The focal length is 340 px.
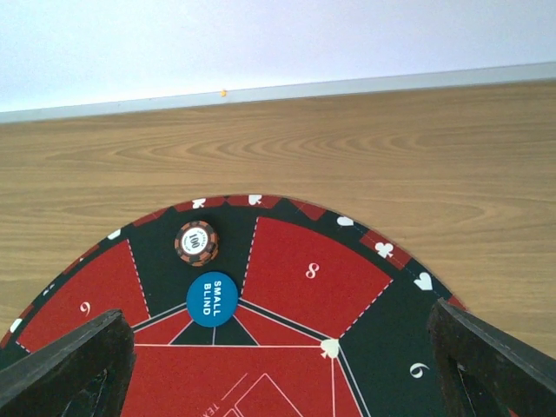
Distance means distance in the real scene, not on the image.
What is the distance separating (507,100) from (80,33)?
17.04 inches

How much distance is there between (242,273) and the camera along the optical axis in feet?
1.022

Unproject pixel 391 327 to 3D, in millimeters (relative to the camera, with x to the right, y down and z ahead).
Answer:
(89, 93, 269)

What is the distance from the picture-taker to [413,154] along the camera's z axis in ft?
1.070

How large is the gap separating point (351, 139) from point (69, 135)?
0.354 metres

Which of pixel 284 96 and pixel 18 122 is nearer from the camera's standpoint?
pixel 284 96

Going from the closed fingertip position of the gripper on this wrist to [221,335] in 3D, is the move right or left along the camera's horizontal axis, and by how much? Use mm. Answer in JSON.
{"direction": "left", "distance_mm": 51}

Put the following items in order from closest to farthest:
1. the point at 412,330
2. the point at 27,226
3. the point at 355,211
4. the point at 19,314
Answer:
the point at 412,330 < the point at 355,211 < the point at 19,314 < the point at 27,226

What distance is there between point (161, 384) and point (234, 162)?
221 mm

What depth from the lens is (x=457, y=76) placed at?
35.8cm

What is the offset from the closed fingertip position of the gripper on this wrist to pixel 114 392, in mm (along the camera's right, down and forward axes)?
(-42, 13, -10)

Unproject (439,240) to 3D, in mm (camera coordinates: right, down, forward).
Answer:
(137, 26, 290)

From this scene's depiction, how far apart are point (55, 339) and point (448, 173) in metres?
0.404

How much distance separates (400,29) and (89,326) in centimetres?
35.4

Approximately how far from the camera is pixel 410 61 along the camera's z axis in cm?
35.8

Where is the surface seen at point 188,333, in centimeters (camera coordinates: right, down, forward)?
(-8.1, 10.9, 30.0)

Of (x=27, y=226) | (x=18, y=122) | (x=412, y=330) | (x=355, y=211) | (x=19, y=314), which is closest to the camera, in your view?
(x=412, y=330)

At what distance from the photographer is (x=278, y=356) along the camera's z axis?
277 mm

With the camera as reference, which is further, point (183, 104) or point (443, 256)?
point (183, 104)

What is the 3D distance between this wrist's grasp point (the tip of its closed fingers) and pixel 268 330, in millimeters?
204

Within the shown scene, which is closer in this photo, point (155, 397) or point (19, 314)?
point (155, 397)

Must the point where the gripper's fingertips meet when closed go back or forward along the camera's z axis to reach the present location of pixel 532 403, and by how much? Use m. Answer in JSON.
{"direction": "back", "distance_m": 0.037}

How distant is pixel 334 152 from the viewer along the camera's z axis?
0.344m

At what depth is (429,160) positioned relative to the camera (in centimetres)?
32.1

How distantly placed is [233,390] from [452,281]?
19.9 cm

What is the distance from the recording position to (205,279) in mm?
313

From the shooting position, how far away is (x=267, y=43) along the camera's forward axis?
0.347 meters
